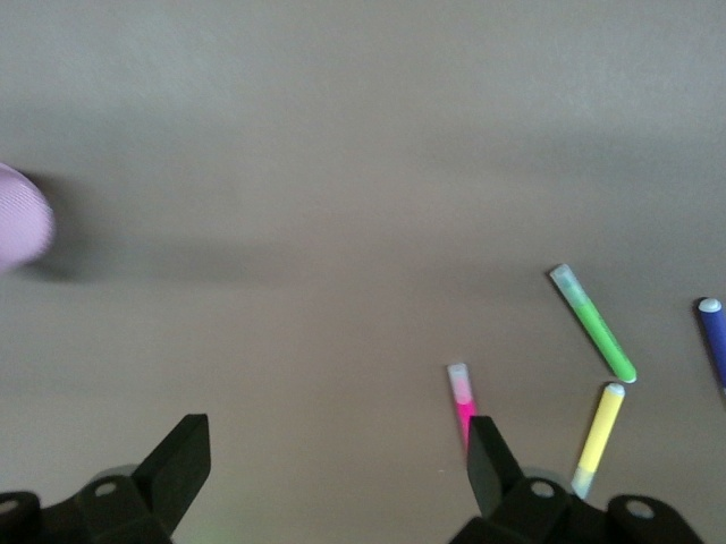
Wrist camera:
Operator: What's the depth to the pink marker at [457, 371]? Report lengths in inches. Round it.
Robot: approx. 15 inches
Operator: How much do the fingers need to go left or right to get in line with the pink marker at [457, 371]? Report lengths in inches. Round it.
Robot: right: 4 inches
